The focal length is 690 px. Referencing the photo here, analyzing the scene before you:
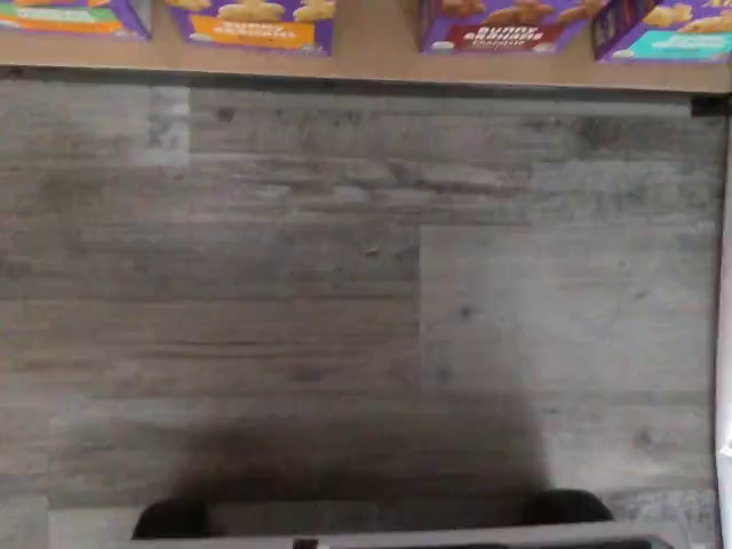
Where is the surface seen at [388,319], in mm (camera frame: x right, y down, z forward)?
(14, 36, 751)

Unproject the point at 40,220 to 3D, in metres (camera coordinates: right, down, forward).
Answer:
(-0.346, -0.069, 0.717)

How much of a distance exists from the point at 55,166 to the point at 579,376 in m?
0.605

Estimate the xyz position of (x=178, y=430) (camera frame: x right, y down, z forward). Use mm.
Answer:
(-207, 151, 728)

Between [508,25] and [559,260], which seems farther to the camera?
[559,260]

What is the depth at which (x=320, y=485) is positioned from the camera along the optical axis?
2.434 ft

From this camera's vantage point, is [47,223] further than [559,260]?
No

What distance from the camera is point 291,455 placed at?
0.739 metres

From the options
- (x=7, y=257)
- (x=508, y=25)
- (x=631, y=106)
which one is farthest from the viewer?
(x=631, y=106)

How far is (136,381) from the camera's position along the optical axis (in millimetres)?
725

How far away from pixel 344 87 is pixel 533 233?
10.33 inches

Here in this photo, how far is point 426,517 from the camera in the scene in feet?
2.469

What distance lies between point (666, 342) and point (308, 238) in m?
0.418

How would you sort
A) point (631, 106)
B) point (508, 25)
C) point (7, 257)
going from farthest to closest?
1. point (631, 106)
2. point (7, 257)
3. point (508, 25)

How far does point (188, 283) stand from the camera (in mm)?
731

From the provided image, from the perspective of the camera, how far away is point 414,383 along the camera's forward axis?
0.753 m

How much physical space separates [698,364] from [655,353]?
51 mm

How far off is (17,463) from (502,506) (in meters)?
0.513

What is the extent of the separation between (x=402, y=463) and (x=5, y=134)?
1.771ft

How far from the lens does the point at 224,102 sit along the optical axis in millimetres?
737

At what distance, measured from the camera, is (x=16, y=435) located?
0.712 m

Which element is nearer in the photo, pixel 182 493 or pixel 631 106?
pixel 182 493

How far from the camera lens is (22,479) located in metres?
0.712
